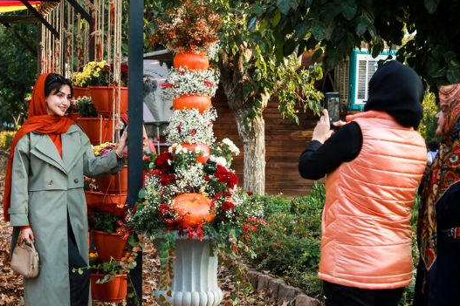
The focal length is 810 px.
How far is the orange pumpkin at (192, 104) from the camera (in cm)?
549.0
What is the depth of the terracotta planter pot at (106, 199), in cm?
617.6
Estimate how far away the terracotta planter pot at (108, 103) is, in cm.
623.8
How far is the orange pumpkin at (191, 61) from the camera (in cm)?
549.6
